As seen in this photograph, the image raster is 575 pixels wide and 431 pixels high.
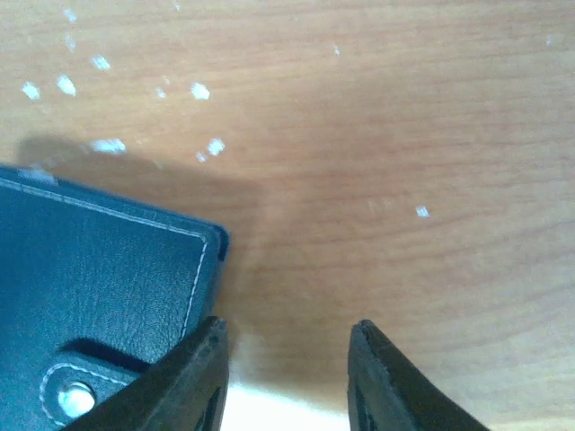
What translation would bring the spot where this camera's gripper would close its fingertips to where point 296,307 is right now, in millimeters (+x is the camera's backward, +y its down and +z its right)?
(-10, -4, 1)

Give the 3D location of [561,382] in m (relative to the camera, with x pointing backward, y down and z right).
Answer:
(-0.098, 0.047, 0.077)

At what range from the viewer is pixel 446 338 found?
101mm

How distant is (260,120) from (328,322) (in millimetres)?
64

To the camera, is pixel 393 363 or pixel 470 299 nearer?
pixel 393 363

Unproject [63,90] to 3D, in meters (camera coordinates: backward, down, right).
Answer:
(-0.113, -0.040, -0.073)

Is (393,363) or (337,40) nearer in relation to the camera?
(393,363)

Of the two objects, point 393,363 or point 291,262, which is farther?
point 291,262

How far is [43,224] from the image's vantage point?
0.096 metres

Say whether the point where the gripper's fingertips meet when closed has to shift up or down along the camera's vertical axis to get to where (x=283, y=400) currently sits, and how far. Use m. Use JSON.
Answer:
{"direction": "down", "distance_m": 0.025}

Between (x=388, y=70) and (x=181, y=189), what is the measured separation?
0.236 ft

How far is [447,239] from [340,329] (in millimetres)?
41

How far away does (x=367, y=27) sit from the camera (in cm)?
10.3

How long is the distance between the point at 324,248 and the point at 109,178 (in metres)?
0.072

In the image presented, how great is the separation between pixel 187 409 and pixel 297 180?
0.215 feet

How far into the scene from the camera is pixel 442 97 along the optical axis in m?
0.101

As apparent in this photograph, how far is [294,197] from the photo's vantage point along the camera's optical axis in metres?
0.106

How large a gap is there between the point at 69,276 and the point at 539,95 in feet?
0.458

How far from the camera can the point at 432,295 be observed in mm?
102

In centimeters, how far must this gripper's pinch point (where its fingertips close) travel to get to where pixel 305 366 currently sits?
1.8

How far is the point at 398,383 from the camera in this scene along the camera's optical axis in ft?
0.197

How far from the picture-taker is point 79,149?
0.113m

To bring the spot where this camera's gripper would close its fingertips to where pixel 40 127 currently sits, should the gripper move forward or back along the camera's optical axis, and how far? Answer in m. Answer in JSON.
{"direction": "forward", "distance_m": 0.019}

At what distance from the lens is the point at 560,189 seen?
9.8 centimetres

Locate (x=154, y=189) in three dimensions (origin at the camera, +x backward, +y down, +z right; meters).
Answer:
(-0.110, -0.008, -0.042)
